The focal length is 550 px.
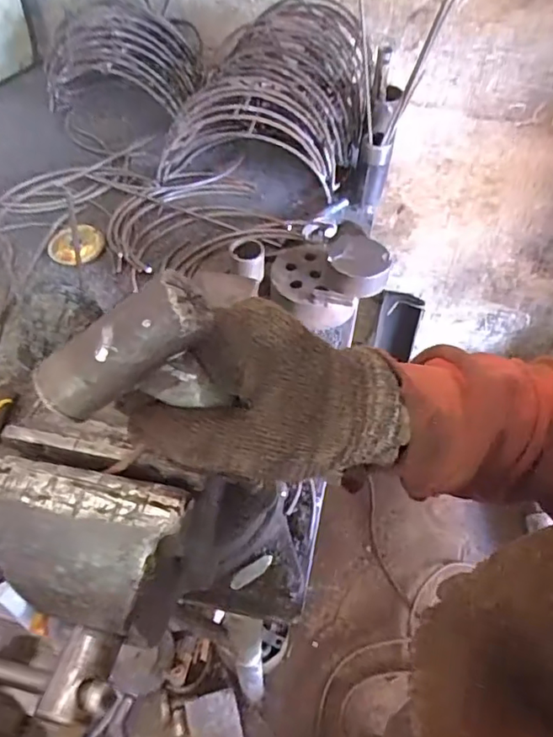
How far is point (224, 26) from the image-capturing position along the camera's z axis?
956mm

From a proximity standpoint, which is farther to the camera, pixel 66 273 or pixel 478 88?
pixel 478 88

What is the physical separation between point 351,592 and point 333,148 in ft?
3.29

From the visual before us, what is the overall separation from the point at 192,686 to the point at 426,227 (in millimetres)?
1080

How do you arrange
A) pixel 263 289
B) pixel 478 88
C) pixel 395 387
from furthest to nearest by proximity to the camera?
pixel 478 88
pixel 263 289
pixel 395 387

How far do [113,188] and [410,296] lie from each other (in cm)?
76.8

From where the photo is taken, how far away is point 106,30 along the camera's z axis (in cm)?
79.5

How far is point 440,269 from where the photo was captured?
4.127ft

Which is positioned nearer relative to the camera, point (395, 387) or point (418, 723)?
point (418, 723)

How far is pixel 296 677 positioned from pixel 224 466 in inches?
43.65

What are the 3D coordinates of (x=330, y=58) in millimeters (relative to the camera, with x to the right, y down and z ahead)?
(75, -434, 778)

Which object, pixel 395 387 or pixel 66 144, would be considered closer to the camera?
pixel 395 387

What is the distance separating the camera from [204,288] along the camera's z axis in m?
0.51

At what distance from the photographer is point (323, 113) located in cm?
75.5

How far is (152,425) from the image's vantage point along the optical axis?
252 millimetres

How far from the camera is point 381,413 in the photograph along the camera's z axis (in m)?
0.27

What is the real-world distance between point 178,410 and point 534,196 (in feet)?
3.44

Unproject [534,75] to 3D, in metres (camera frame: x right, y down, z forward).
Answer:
(0.430, -0.487, 0.928)

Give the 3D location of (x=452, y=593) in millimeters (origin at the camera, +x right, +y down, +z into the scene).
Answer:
(84, 107, 261)

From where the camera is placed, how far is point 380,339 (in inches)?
53.02

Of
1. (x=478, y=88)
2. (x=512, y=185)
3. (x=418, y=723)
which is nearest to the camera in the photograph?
(x=418, y=723)

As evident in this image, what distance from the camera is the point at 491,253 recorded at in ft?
3.94

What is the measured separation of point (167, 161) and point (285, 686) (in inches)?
41.41
